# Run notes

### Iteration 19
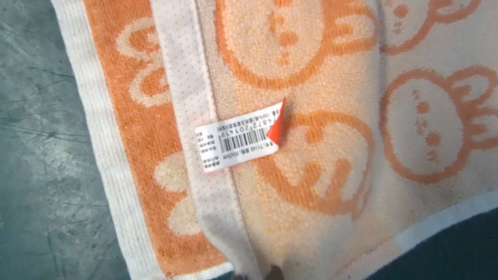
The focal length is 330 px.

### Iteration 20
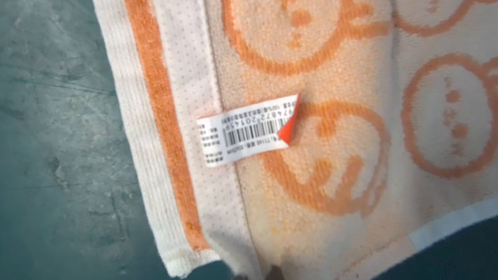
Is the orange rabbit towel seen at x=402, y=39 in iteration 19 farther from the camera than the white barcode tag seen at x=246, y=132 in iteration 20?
yes
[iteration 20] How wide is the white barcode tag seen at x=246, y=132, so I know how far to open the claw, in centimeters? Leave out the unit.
1.6
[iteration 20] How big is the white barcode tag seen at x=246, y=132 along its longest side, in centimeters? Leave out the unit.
3.5
